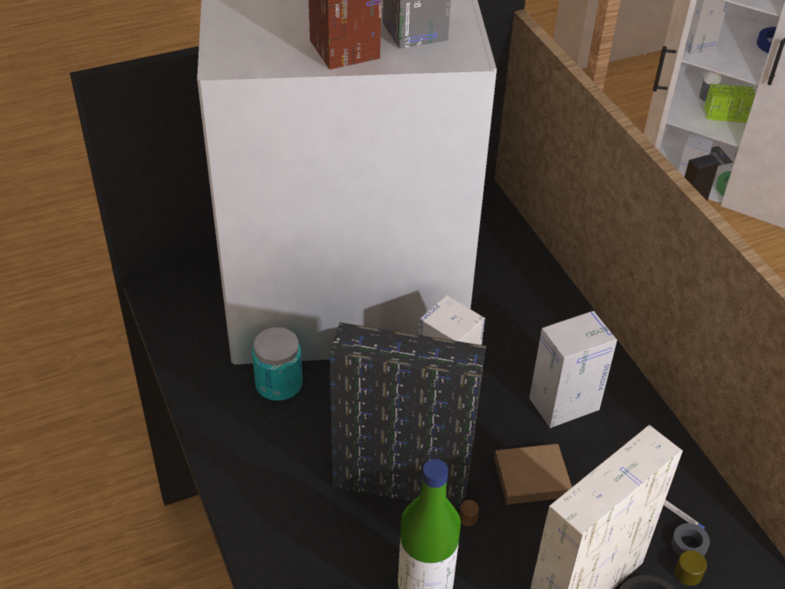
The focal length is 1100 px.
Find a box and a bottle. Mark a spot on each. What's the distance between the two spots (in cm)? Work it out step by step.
Box: pixel (532, 473), depth ≈ 166.6 cm
Bottle: pixel (429, 534), depth ≈ 137.6 cm
Offset in the image plane ≈ 16.8 cm
Depth offset = 166.6 - 137.6 = 29.0 cm
Straight-line distance = √(offset in the image plane² + depth offset²) = √(16.8² + 29.0²) = 33.5 cm
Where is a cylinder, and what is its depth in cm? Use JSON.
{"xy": [691, 567], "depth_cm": 154.6}
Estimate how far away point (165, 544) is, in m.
2.403
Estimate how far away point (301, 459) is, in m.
1.701
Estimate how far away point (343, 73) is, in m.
1.450
